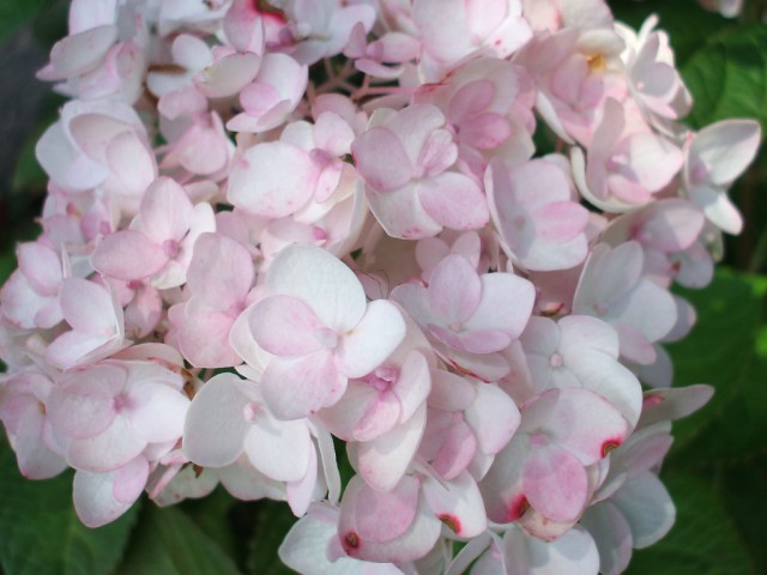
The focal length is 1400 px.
camera depth of the point at <89, 4> ... 38.1 centimeters
the pink flower petal @ <318, 285> distance from viewpoint ... 32.0 centimeters
measured depth of the pale pink floret @ <318, 331> ... 31.9 centimeters
distance from camera to the point at <417, 53> ... 37.2 centimeters
Euclidean distance the pale pink floret @ <318, 331> to the pink flower petal @ <318, 285> ... 1.0 centimeters
camera depth of the point at <113, 283> ... 34.1 centimeters
